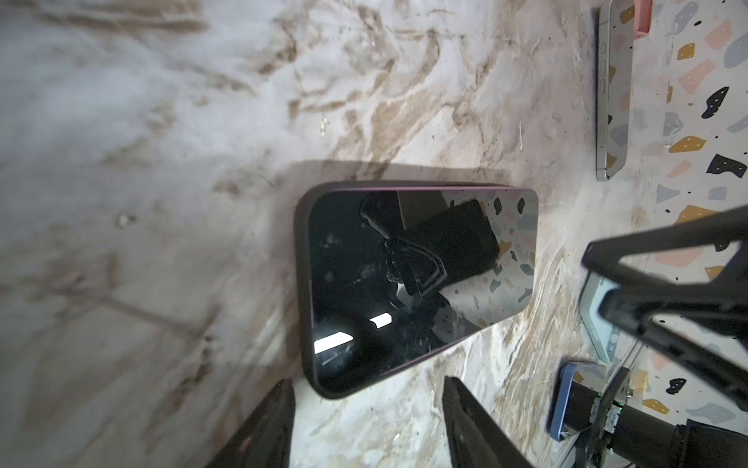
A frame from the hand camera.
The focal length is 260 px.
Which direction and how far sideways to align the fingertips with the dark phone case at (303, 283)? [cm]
Approximately 2.1 cm left.
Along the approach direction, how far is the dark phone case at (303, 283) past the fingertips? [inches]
Looks like 0.5 in.
